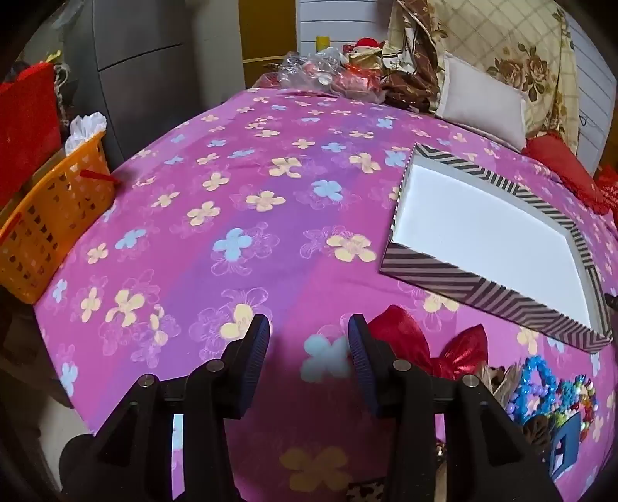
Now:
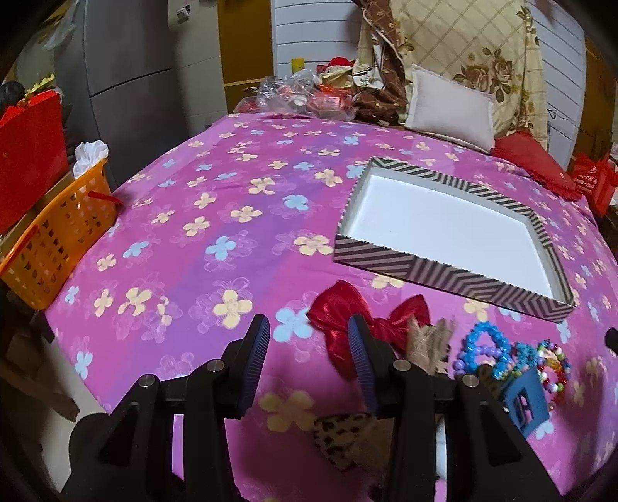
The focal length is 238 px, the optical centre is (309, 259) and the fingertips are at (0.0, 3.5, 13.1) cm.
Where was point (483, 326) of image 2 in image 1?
[535, 362]
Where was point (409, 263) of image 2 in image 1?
[473, 285]
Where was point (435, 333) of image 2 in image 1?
[497, 376]
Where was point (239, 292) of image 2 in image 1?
[255, 308]
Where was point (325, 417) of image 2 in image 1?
[363, 482]
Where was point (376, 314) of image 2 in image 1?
[432, 349]
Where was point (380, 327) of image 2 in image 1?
[439, 368]
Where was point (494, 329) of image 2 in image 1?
[544, 364]
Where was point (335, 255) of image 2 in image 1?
[383, 265]
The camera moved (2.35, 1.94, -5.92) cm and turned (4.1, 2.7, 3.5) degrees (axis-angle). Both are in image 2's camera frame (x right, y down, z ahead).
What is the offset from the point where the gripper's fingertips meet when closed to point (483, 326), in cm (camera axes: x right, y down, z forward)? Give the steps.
Match in image 1: (535, 362)
Lens distortion: too large to triangulate
Depth ≈ 18.2 cm
Right of the camera ≈ 17.1 cm
Down from the camera ≈ 6.6 cm
From the fingertips = (right, down, depth) − fingertips = (17.1, 6.6, 18.2) − (0.0, 3.5, 13.1) = (17.1, 3.1, 5.1) cm
Would the fingertips close on that exact spot? no
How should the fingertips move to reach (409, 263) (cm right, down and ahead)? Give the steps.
Match in image 1: (473, 285)
Lens distortion: too large to triangulate
Depth ≈ 21.2 cm
Right of the camera ≈ 9.5 cm
Down from the camera ≈ 0.4 cm
From the fingertips = (right, down, depth) − fingertips = (9.5, 0.4, 21.2) − (0.0, 3.5, 13.1) = (9.5, -3.1, 8.1) cm
Would the fingertips close on that exact spot? no
